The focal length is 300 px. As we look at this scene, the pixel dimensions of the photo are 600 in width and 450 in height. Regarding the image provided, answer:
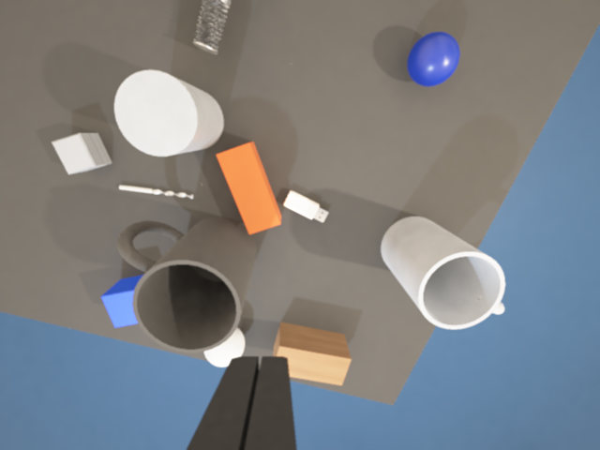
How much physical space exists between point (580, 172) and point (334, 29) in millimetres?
1081

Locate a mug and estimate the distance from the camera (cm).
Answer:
(192, 292), 28.4 cm

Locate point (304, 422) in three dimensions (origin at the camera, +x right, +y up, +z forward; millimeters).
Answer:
(17, -792, 1189)

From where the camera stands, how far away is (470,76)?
270mm

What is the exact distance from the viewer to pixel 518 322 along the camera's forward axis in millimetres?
1085

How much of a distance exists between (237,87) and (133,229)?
0.151 m

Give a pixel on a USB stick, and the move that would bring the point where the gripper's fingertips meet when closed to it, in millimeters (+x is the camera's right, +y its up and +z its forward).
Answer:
(305, 206), offset (16, 57, 210)

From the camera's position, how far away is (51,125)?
10.60 inches

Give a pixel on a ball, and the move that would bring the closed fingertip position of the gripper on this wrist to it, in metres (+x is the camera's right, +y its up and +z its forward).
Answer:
(227,350), offset (-0.063, -0.088, 0.220)

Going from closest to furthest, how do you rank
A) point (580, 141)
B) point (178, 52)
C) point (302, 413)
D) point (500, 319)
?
point (178, 52) < point (580, 141) < point (500, 319) < point (302, 413)

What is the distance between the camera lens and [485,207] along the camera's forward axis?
1.010ft

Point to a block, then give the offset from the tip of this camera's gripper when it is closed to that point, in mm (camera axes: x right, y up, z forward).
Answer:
[250,187], offset (-33, 72, 184)

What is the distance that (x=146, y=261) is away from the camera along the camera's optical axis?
8.45 inches

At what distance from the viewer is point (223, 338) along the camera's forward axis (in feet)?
0.711

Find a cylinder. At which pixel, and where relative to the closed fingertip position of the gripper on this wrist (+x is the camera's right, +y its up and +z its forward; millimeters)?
(166, 114), offset (-76, 111, 112)

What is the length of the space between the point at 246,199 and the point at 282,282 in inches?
4.24

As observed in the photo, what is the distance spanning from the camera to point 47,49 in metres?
0.252

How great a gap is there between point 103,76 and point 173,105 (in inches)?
4.90

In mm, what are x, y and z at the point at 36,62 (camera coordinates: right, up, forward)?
(-226, 139, 254)

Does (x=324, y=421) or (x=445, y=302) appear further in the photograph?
(x=324, y=421)

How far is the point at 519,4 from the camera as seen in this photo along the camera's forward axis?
25.4 centimetres
